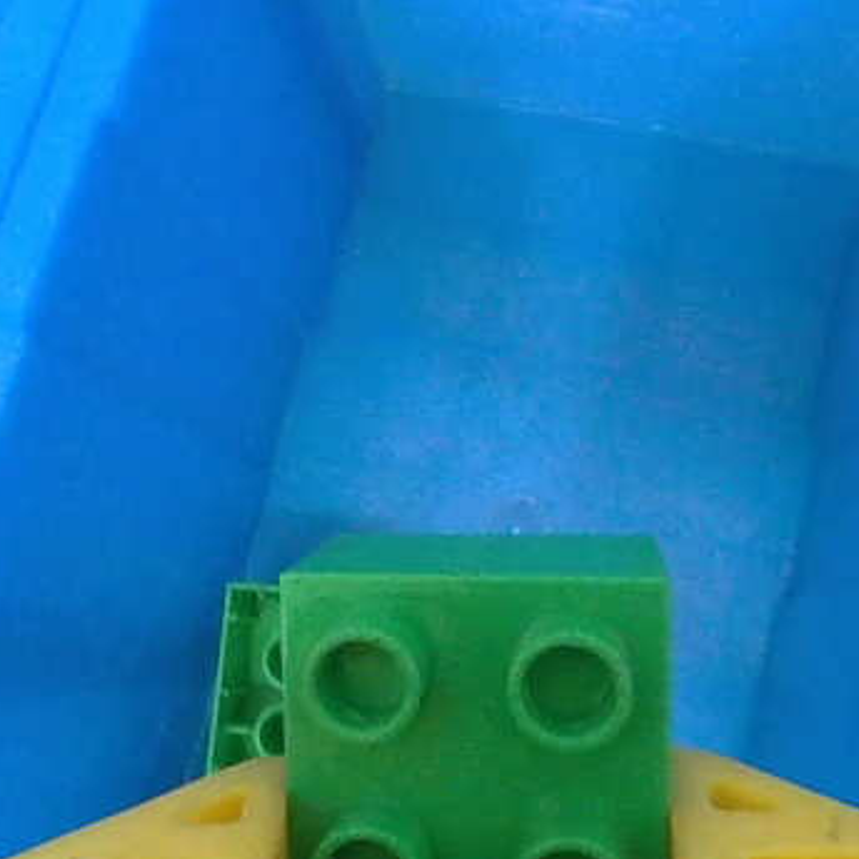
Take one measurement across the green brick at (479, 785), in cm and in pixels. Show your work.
True size ≈ 3.0 cm
Edges: (290, 785), (670, 785)
Size in pixels = 670 − 290 = 380 px
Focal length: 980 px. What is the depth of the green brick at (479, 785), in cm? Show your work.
Depth = focal length × true size / size in pixels = 980 × 3.0 / 380 = 7.7 cm
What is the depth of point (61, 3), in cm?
15.4
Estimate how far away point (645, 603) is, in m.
0.073
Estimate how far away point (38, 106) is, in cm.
15.1
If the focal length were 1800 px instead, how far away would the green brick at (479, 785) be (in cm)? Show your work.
Depth = focal length × true size / size in pixels = 1800 × 3.0 / 380 = 14.2 cm
